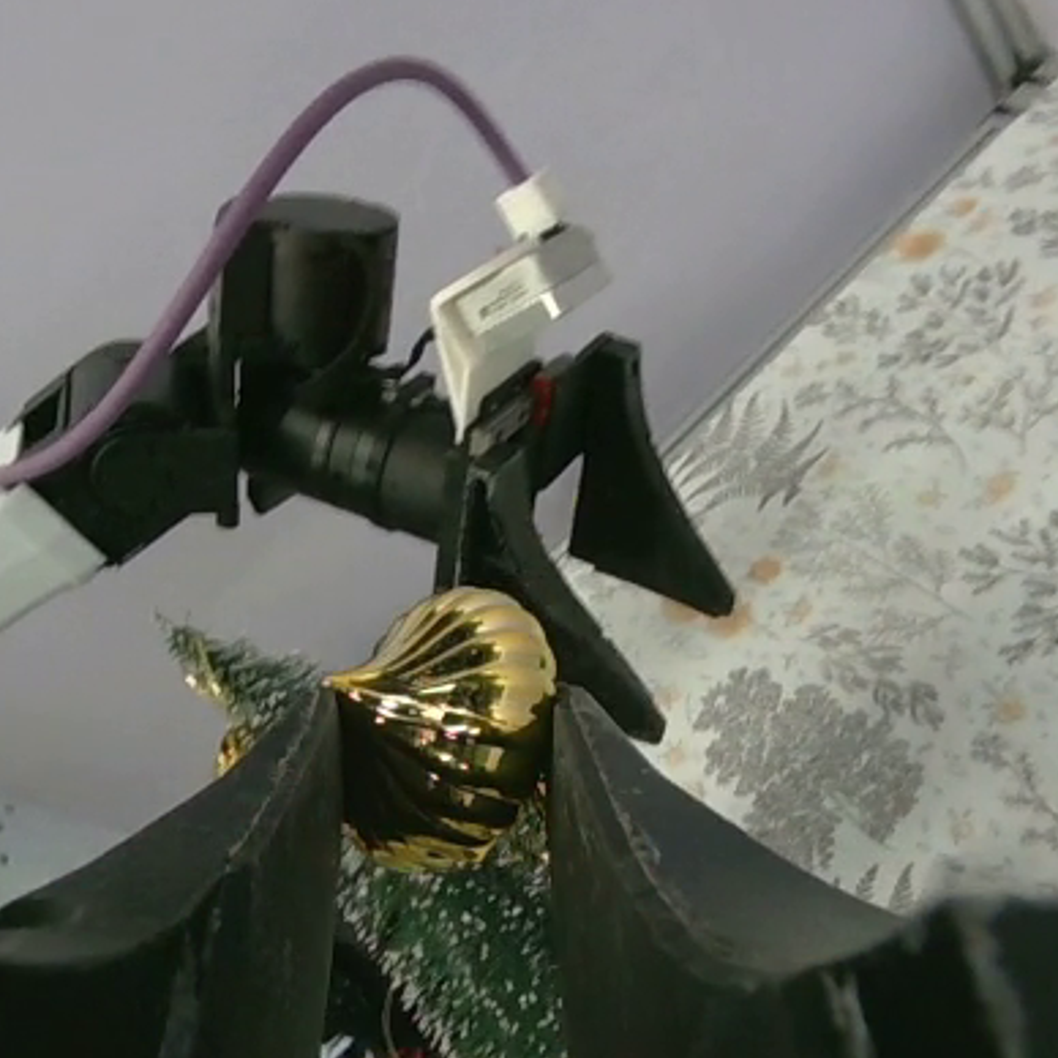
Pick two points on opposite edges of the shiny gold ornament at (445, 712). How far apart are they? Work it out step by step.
Physical size ≈ 3.6 cm
Endpoints: (429, 597), (468, 865)
Apparent size = √((468 - 429)² + (865 - 597)²) = 271 px
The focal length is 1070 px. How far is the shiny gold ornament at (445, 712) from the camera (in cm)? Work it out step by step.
Distance from the camera = focal length · physical size / apparent size = 1070 · 3.6 / 271 = 14.2 cm
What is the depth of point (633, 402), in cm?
43.6
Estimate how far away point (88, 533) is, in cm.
41.5
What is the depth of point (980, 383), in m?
0.656
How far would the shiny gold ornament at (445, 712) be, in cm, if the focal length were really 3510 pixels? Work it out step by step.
Distance from the camera = focal length · physical size / apparent size = 3510 · 3.6 / 271 = 46.6 cm
